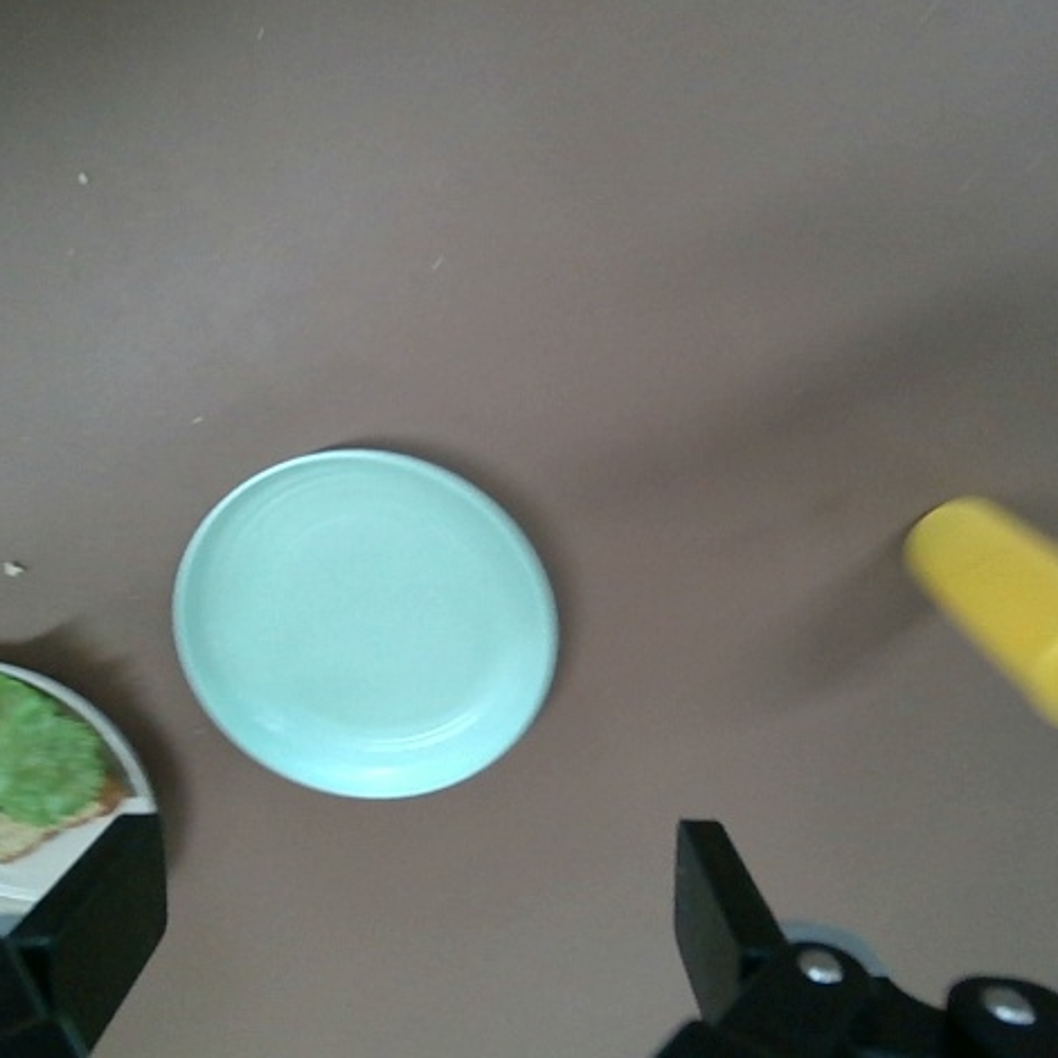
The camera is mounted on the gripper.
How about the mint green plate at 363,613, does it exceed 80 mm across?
yes
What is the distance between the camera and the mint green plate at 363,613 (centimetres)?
Depth: 47.1 cm.
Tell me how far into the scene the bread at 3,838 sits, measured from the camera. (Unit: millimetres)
Its depth is about 513 mm.
